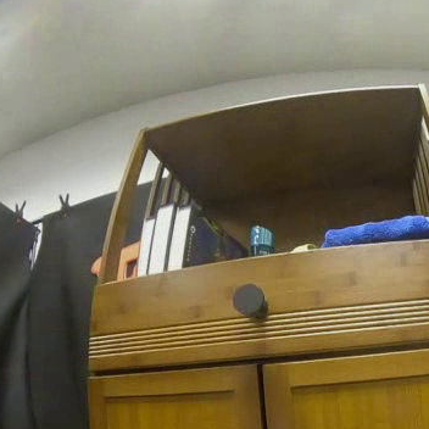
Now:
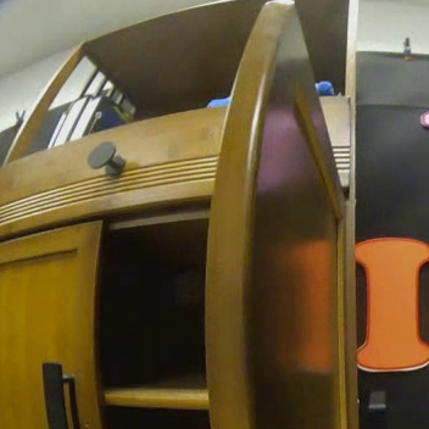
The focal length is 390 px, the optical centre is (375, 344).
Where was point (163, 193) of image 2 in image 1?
[327, 341]
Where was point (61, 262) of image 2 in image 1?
[215, 401]
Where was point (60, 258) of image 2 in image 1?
[213, 398]
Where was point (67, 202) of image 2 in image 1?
[207, 342]
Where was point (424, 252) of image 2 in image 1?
out of view
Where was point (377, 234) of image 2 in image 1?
out of view
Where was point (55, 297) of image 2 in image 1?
out of view
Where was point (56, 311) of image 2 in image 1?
out of view
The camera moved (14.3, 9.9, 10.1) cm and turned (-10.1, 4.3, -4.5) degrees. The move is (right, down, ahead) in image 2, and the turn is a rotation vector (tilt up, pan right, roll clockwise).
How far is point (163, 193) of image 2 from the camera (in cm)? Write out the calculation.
Match in image 1: (327, 341)
Lens distortion: too large to triangulate
Depth ~ 36.3 cm
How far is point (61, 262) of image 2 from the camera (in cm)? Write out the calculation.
Match in image 1: (215, 401)
Lens distortion: too large to triangulate
Depth ~ 35.2 cm
